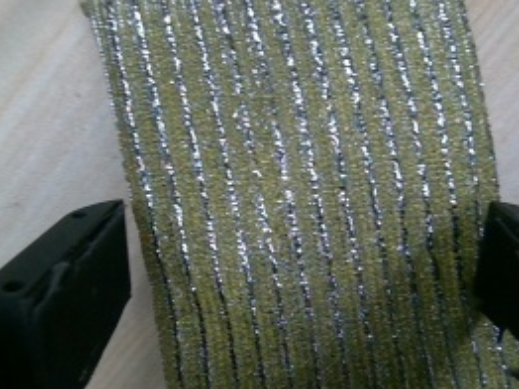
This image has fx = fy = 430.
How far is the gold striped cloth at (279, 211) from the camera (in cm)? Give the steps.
Real size ≈ 8.5 cm
Endpoints: (143, 239), (492, 169)
Size in pixels = sqrt((492 - 143)^2 + (239 - 169)^2) = 356 px
Distance = focal length * real size / size in pixels = 430 * 8.5 / 356 = 10.3 cm
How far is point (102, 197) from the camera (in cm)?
11.3
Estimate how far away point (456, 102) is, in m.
0.104
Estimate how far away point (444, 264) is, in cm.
10.3
